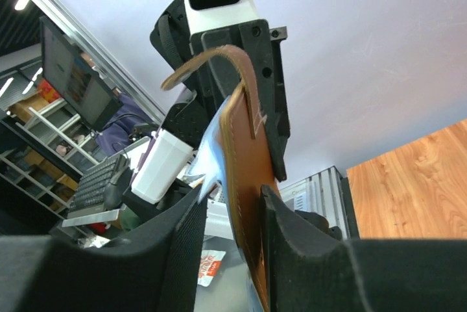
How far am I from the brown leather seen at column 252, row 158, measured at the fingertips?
22 mm
